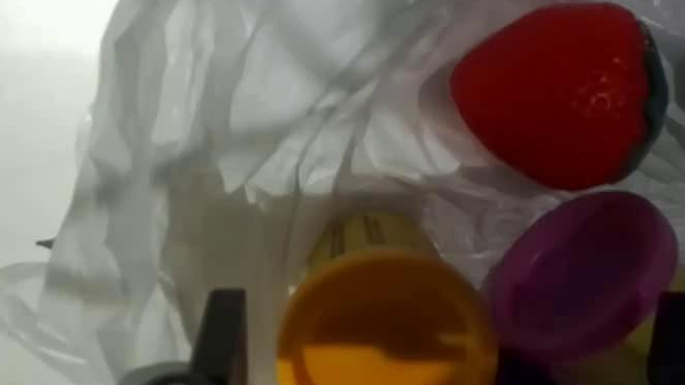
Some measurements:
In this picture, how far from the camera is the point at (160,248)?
Around 6.5 inches.

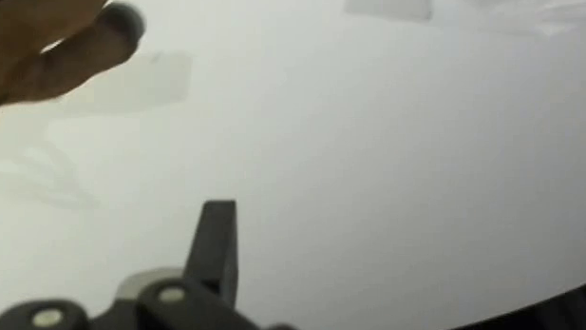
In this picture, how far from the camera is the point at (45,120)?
Around 18.4 inches.

